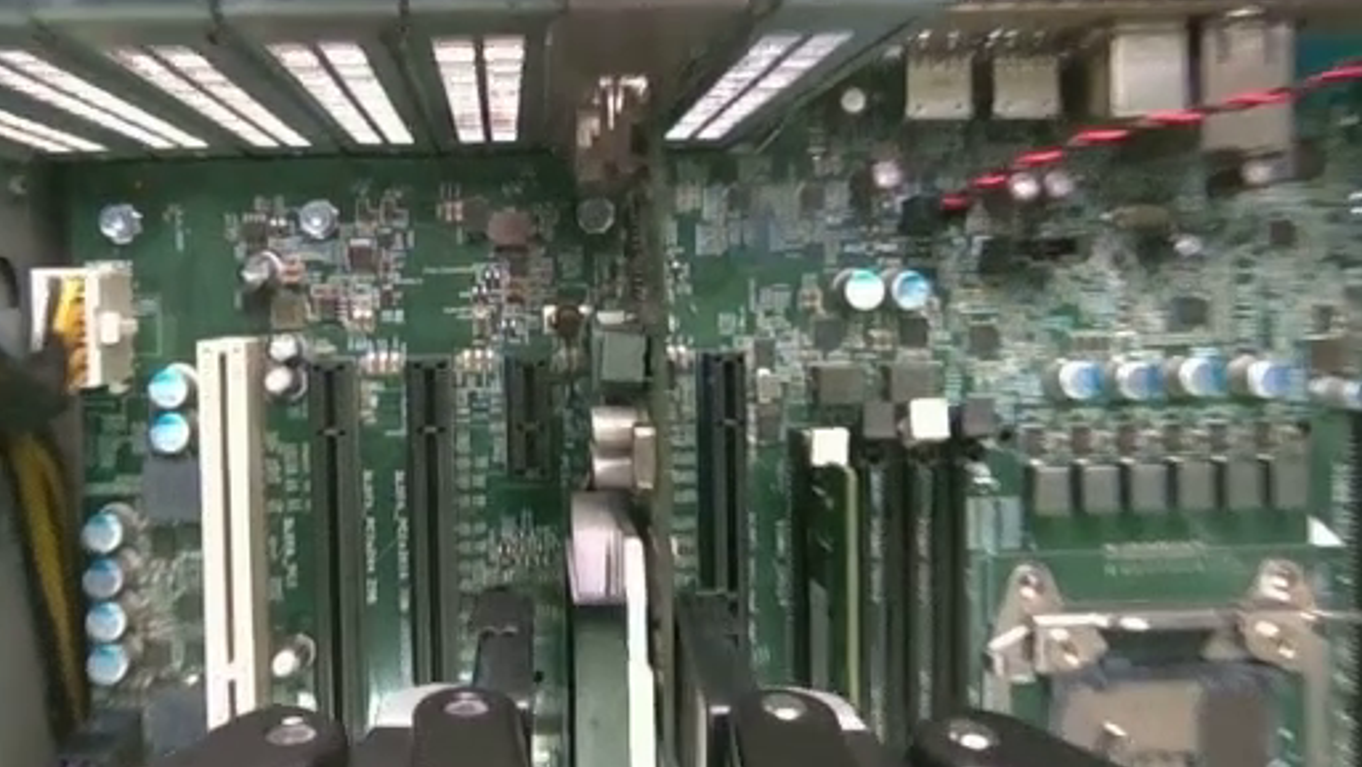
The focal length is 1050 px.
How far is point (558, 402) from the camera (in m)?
0.221
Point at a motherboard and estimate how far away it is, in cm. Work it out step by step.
Position in the image: (941, 404)
Edges: (87, 521), (1351, 441)
Size in pixels = √((1351 - 87)² + (521 - 441)²) = 1267 px
Physical size ≈ 27.2 cm
Depth = focal length · physical size / size in pixels = 1050 · 27.2 / 1267 = 22.5 cm
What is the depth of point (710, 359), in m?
0.217
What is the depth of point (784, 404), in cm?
22.3
